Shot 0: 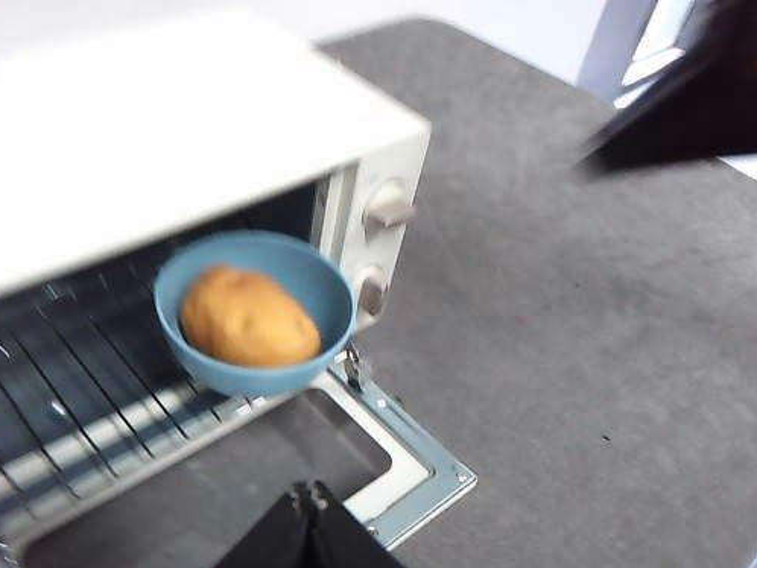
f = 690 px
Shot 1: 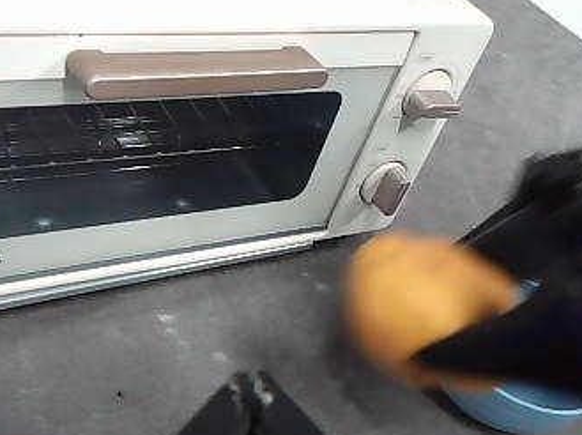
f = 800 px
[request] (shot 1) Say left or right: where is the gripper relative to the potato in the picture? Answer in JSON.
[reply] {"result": "left"}
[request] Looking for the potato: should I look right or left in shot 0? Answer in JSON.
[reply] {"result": "left"}
